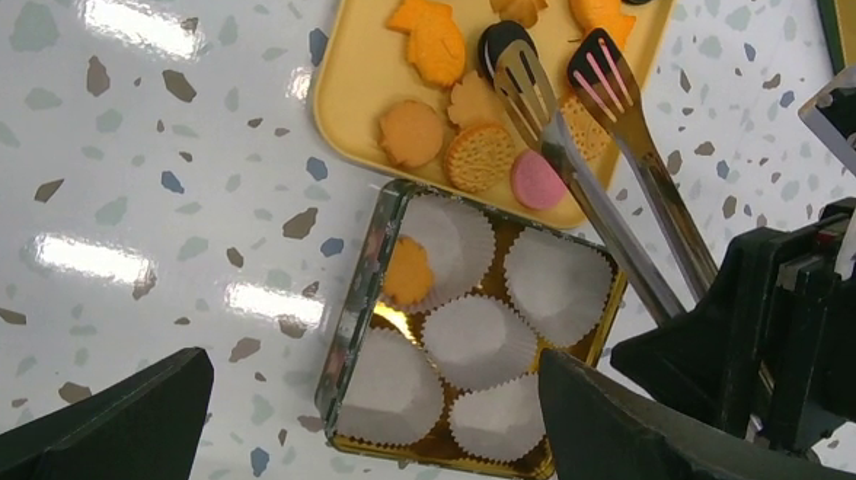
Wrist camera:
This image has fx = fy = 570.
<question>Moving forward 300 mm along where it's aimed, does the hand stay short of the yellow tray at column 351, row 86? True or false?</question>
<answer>False.</answer>
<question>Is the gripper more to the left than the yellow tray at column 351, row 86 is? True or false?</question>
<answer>False.</answer>
